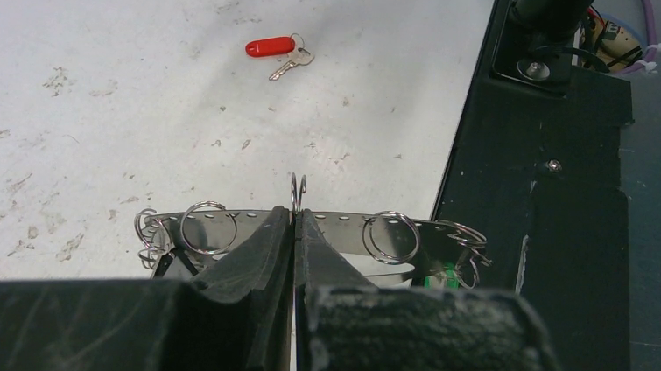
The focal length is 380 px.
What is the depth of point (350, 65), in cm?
36.4
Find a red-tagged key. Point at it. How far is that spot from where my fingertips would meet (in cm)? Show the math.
Where the fingertips would meet: pixel (293, 215), depth ≈ 14.9 cm
Red-tagged key: pixel (271, 46), depth ≈ 36.9 cm
Ahead = object depth − fingertip depth = 36.9 − 14.9 = 22.0 cm
Right of the fingertips ≈ -2.9 cm
Down from the fingertips ≈ -13.9 cm
Distance = √(ahead² + right² + down²) = √(22.0² + (-2.9)² + (-13.9)²) = 26.2 cm
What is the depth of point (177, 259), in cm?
16.7
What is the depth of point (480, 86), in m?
0.351
